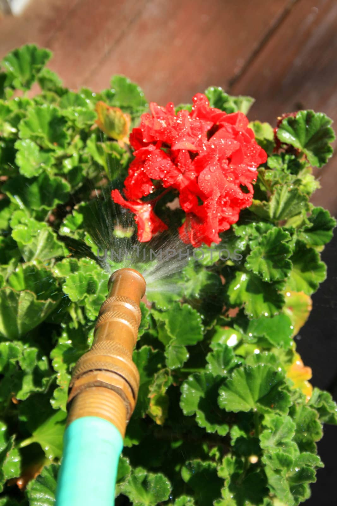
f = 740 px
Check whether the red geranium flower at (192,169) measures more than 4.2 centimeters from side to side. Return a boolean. True
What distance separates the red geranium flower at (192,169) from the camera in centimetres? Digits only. 52.8
